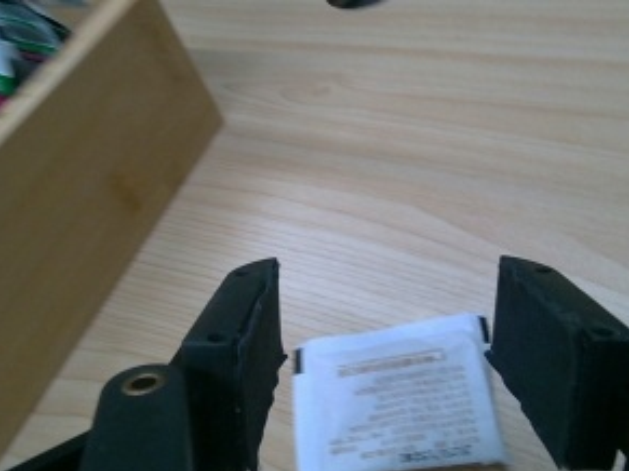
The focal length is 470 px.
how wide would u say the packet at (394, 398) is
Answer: 5 centimeters.
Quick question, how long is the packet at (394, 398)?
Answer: 7 centimeters.
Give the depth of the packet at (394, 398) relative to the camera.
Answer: 15 centimeters.
